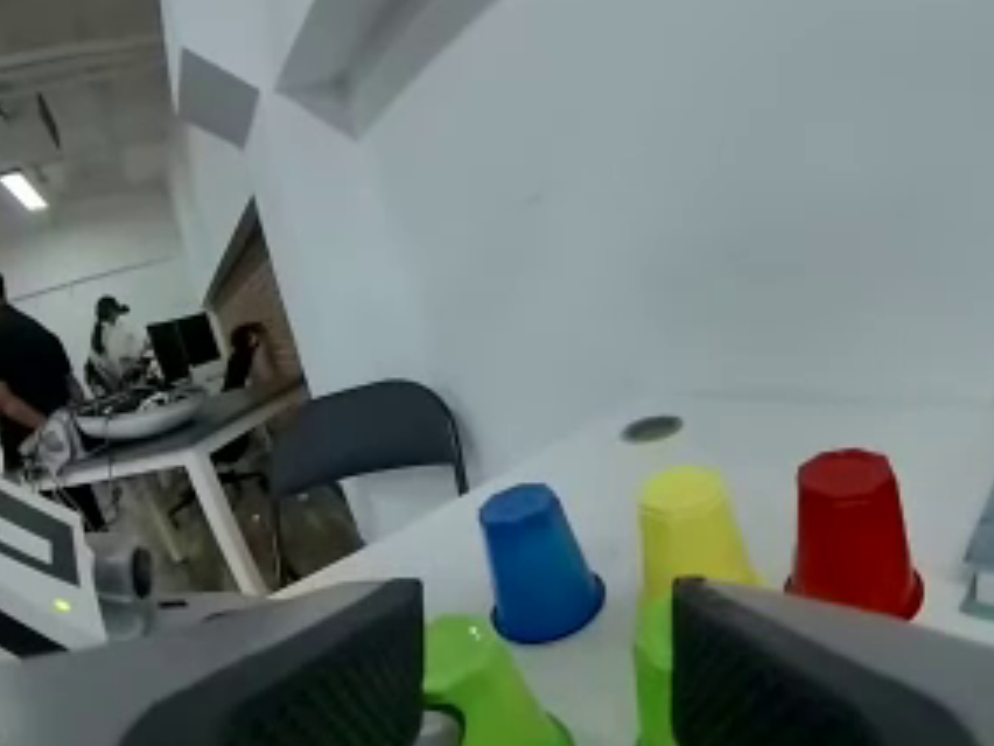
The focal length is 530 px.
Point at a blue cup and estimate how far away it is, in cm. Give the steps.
Pixel: (544, 586)
Endpoints: (490, 569), (581, 557)
Apparent span = sqrt((581 - 490)**2 + (569 - 557)**2) = 92 px
Physical span ~ 5.2 cm
Depth = focal length * physical span / apparent span = 530 * 5.2 / 92 = 30.0 cm
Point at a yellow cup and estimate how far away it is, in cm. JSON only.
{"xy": [691, 534], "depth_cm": 24.7}
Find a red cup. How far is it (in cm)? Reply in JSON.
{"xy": [855, 558], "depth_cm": 21.3}
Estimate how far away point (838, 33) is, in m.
0.374
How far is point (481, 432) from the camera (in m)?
1.079
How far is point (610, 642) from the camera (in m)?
0.269
